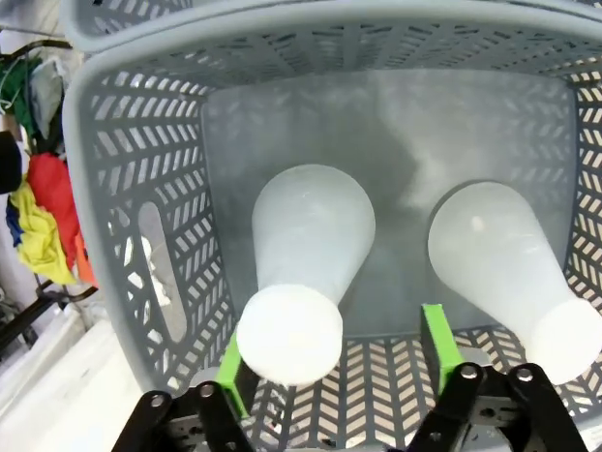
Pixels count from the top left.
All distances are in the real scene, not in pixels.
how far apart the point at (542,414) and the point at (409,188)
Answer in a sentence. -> It comes to 0.183 m.
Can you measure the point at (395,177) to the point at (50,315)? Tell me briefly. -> Estimated: 1.868 m.
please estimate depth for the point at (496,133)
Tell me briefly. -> Around 0.213 m.
